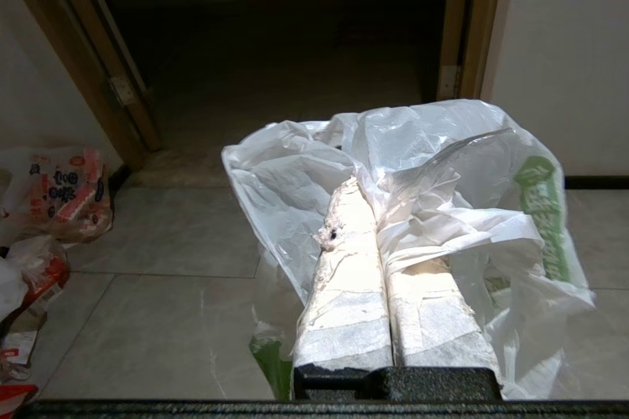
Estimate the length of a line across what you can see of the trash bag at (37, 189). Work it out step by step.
Actual size ≈ 24.5 cm
Endpoints: (35, 149), (40, 233)
Size in the image = √((40 − 35)² + (233 − 149)²) = 84 px
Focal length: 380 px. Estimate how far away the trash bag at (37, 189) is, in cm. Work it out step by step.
Depth = focal length × actual size ÷ size in the image = 380 × 24.5 ÷ 84 = 110.8 cm
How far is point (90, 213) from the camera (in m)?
1.123
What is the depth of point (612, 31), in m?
0.840
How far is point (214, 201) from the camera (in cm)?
123.7
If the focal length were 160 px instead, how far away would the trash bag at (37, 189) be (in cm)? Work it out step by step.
Depth = focal length × actual size ÷ size in the image = 160 × 24.5 ÷ 84 = 46.7 cm
